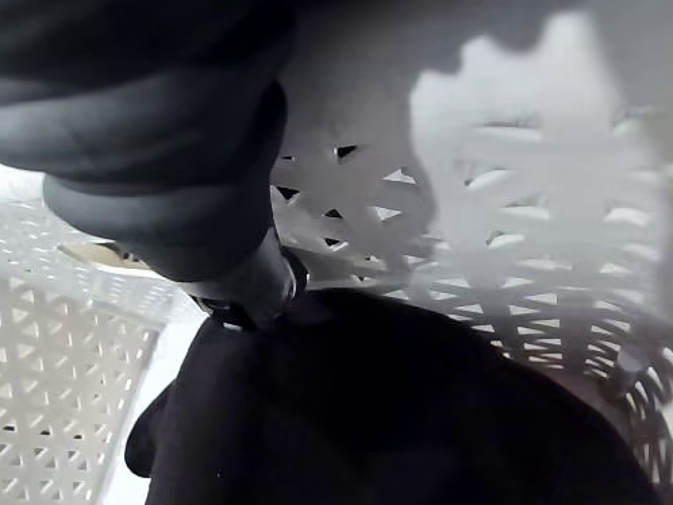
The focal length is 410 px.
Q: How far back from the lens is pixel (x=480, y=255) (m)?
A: 0.107
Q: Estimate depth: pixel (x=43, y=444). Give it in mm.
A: 244
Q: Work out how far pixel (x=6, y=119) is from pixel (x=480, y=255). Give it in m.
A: 0.099
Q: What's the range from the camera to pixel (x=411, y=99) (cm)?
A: 6.6
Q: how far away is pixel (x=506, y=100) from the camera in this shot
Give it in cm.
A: 6.4
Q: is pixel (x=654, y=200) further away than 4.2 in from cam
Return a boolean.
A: false
